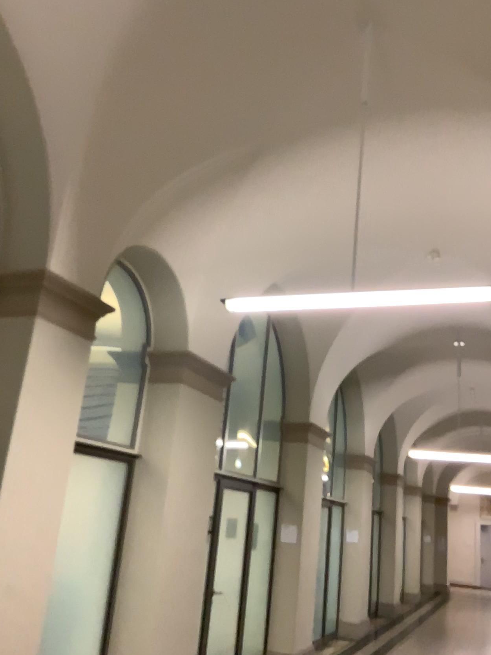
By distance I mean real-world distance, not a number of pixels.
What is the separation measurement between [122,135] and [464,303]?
90.0 inches

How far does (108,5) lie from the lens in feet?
11.2

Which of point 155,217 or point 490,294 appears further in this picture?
point 155,217

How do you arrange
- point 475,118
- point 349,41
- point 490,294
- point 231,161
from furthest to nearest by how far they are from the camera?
point 231,161, point 475,118, point 349,41, point 490,294

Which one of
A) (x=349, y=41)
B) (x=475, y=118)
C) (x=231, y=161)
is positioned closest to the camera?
(x=349, y=41)

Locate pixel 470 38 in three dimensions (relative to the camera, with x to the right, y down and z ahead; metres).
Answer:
(1.34, -1.72, 3.75)

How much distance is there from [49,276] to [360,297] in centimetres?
181

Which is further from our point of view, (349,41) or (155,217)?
(155,217)

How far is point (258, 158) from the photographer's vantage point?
15.9 ft

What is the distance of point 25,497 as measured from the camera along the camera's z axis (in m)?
3.51

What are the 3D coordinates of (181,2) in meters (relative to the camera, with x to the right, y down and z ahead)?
(-0.36, -1.80, 3.53)

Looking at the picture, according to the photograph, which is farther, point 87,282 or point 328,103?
point 328,103

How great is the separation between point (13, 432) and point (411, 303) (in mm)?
2264

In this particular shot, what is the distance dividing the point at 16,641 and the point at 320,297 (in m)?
2.47

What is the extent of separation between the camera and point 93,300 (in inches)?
158

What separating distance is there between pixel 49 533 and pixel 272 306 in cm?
180

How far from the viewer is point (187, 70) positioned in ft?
12.8

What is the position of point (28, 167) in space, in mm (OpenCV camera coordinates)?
(-1267, -931, 3719)

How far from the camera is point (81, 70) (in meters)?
3.59

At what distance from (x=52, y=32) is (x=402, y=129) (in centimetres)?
258

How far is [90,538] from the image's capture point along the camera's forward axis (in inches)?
184

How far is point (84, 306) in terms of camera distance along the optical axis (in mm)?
3959

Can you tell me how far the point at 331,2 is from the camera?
12.1 ft
